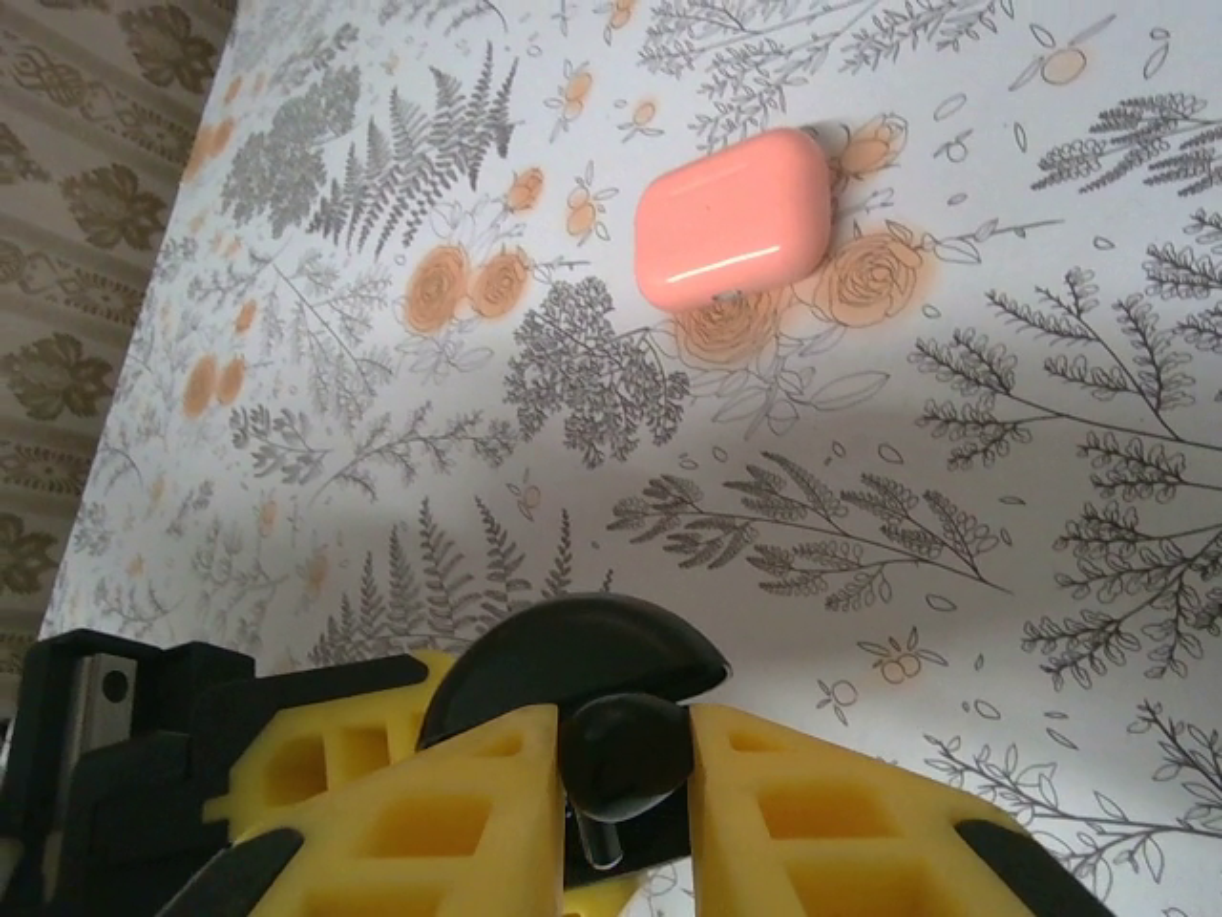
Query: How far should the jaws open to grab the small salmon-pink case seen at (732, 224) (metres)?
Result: 0.057
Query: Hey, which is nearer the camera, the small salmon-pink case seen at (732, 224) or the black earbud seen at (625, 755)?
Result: black earbud
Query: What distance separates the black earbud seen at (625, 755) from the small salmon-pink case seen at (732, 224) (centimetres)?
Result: 15.7
